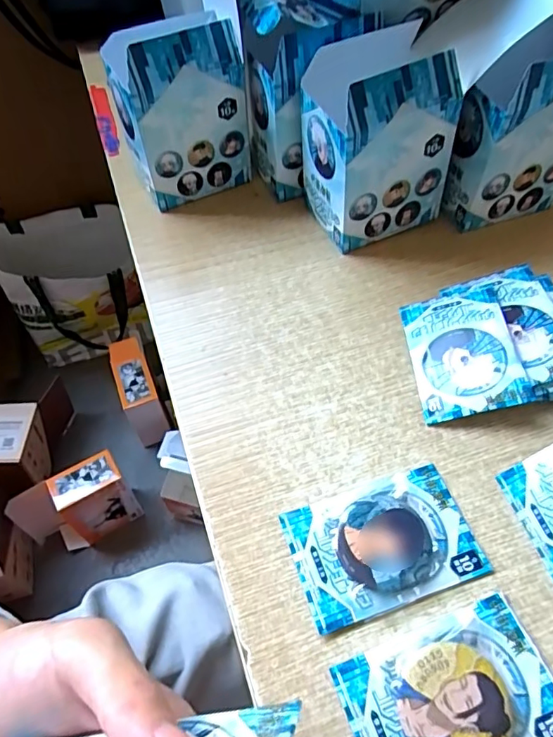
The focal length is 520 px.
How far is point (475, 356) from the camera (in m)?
0.367
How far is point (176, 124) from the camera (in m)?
0.420
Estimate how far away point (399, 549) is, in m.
0.297
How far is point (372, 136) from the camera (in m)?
0.375
